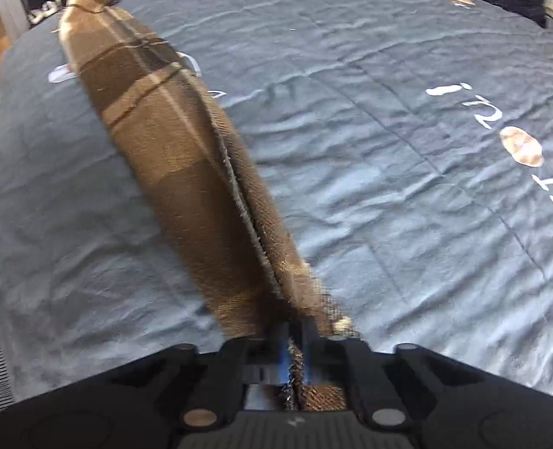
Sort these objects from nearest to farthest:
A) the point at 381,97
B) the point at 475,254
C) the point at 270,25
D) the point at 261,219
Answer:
the point at 261,219 < the point at 475,254 < the point at 381,97 < the point at 270,25

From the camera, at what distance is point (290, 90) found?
29.9 cm

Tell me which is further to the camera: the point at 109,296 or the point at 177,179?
the point at 177,179

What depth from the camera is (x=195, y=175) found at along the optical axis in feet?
0.711

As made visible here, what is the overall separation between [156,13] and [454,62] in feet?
1.463

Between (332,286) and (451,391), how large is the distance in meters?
0.142

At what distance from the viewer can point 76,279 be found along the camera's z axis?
19.7cm

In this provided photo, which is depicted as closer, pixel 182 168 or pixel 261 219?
pixel 261 219

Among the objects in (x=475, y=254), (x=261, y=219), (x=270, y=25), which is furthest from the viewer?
(x=270, y=25)

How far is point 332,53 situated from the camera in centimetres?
33.6

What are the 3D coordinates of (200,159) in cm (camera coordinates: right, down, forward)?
(-5.4, -4.6, 22.2)

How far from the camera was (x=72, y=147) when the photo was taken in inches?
10.45

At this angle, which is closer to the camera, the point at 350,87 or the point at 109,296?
the point at 109,296

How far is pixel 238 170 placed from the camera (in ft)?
0.667

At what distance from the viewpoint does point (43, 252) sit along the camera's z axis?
0.686ft

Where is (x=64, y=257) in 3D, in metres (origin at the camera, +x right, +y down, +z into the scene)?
(-0.163, 0.022, 0.207)

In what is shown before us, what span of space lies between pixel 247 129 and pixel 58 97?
260 mm

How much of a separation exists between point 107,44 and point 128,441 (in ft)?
1.453

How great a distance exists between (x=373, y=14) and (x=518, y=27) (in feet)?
1.458

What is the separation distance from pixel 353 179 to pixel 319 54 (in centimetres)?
18.6

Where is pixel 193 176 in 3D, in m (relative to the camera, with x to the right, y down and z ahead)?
(-0.057, -0.034, 0.217)

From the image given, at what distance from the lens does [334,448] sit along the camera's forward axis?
0.047m

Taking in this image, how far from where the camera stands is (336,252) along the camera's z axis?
0.695 ft
